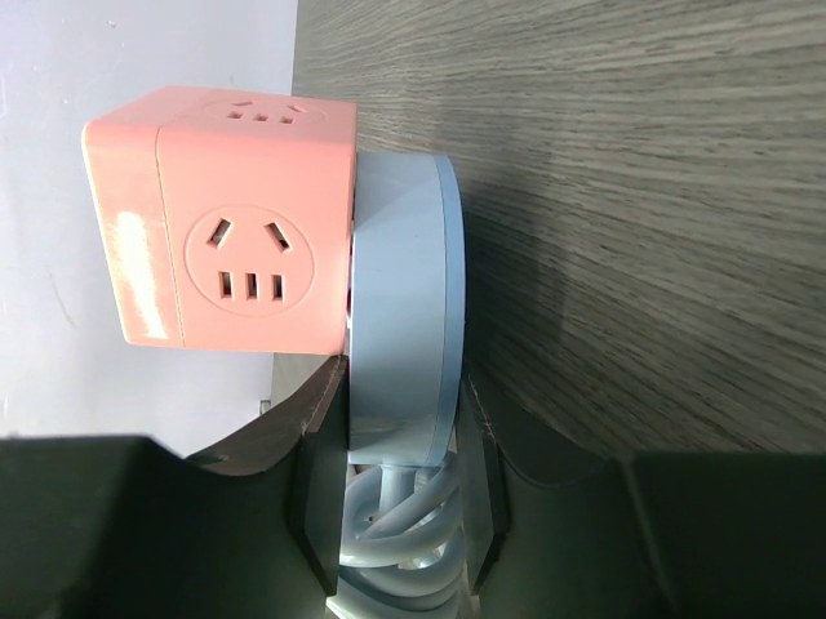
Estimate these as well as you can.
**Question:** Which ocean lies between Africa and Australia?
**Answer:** The Indian Ocean lies between Africa and Australia.

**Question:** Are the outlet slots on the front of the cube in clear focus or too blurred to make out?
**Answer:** In clear focus

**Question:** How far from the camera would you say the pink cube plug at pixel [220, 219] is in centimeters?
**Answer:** Around 11.4 cm

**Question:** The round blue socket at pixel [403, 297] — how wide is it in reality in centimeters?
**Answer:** Around 2.7 cm

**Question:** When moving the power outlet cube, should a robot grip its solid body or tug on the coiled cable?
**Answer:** Grip its solid body

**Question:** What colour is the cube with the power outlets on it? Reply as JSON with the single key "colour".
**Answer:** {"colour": "pink"}

